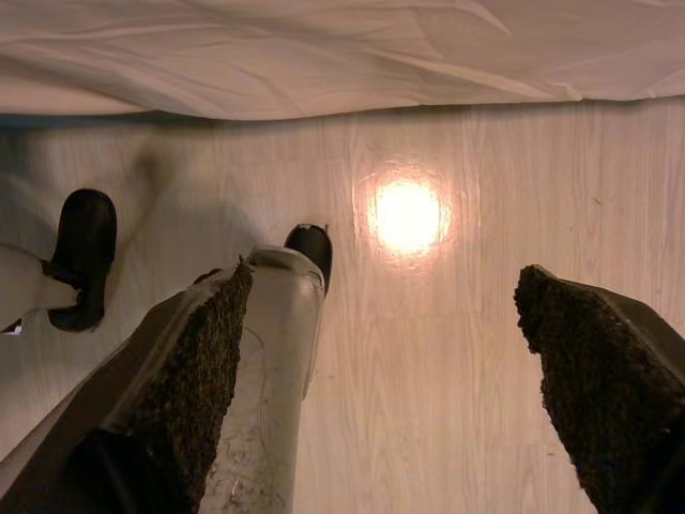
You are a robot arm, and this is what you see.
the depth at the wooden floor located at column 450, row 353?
around 26.4 inches
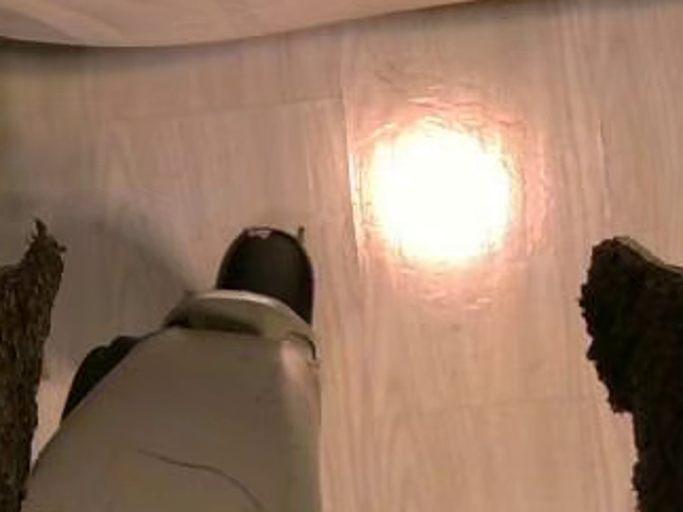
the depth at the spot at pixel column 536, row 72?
around 25.2 inches
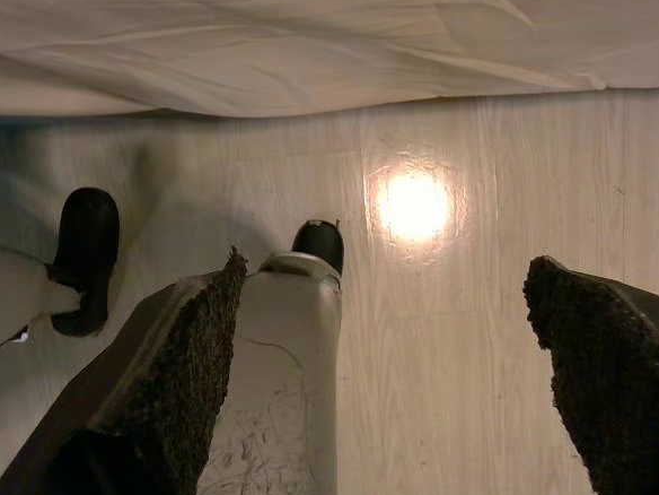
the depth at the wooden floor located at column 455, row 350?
around 26.4 inches
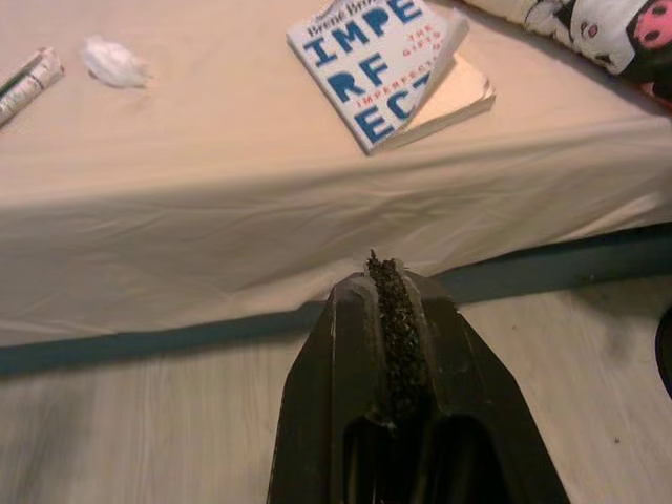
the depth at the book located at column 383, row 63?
around 15.7 inches
